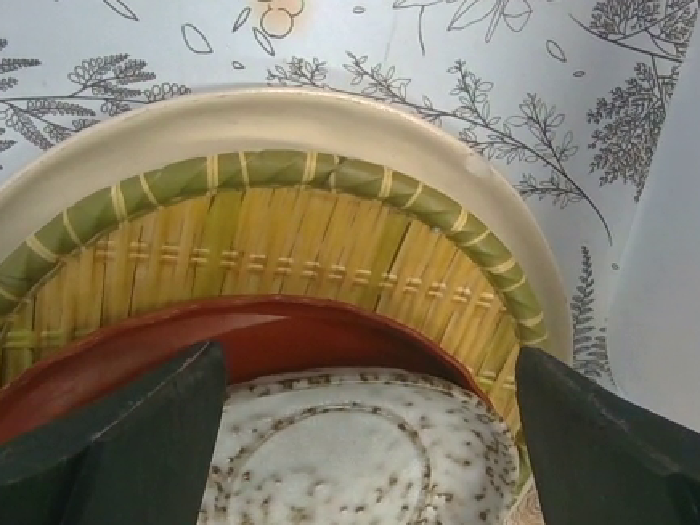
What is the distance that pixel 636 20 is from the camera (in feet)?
0.632

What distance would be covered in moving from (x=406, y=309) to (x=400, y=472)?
0.170ft

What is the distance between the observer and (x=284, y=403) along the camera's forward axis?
0.560 ft

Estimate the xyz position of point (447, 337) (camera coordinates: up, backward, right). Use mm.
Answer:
(-23, -186, 29)

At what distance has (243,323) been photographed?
6.49 inches

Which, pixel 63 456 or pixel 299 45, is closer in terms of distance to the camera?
pixel 63 456

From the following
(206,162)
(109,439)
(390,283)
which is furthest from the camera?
(390,283)

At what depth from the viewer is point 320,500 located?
7.37 inches

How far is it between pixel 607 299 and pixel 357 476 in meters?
0.116

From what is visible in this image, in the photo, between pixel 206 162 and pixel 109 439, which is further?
pixel 206 162

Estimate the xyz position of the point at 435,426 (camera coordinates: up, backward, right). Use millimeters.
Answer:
(-49, -186, 26)

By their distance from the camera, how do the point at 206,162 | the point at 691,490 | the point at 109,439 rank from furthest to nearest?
1. the point at 206,162
2. the point at 109,439
3. the point at 691,490

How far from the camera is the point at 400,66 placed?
0.595ft

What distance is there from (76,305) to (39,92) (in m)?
0.055

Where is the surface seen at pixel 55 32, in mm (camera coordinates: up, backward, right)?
(57, -159, -73)

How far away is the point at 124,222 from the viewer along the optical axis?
0.155 meters

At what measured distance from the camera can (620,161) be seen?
210 mm

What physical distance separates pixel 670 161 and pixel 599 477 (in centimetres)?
13.9

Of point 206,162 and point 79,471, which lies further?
point 206,162

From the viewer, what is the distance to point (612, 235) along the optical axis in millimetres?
221

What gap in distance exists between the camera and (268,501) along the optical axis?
0.599 ft

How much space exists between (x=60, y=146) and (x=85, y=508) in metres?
0.102

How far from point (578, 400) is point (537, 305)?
84 mm
